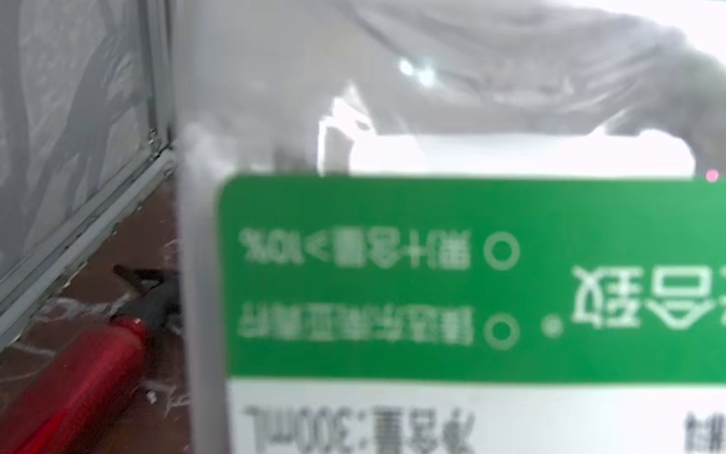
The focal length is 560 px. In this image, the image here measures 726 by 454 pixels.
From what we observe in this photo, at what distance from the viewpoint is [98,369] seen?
1.307ft

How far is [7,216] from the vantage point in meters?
0.544

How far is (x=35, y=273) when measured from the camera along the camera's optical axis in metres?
0.551

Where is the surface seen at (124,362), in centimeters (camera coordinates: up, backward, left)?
(-8.2, -41.0, 14.3)

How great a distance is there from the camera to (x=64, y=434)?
1.213ft

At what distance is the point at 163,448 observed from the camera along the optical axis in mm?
404

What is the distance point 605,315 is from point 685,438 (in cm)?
1.3

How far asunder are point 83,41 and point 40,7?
0.179ft

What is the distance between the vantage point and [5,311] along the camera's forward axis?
0.516 m

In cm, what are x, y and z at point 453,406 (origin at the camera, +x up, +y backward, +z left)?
(-1.5, -5.1, -0.8)

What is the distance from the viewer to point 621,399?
0.046 m

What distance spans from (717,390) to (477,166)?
29mm

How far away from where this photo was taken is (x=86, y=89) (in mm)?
594
